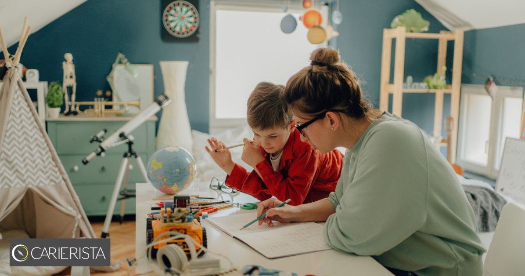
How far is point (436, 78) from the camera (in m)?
4.26
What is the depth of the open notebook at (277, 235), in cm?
142.1
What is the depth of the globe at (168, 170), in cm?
193.3
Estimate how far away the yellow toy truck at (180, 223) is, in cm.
127.7
